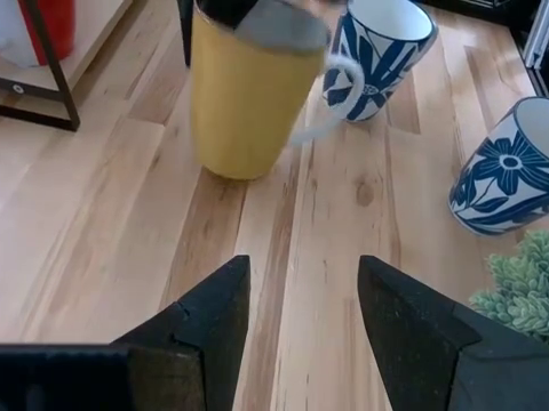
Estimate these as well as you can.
Would pushing the black frame rail at <61, 95> toward the gripper mean moving it rightward in the camera's view?
(1) yes
(2) no
(1)
To slide the yellow mug at <259, 62> away from the black frame rail at <61, 95>, which way should I push it, right or left, from the camera's view?
(1) left
(2) right
(2)
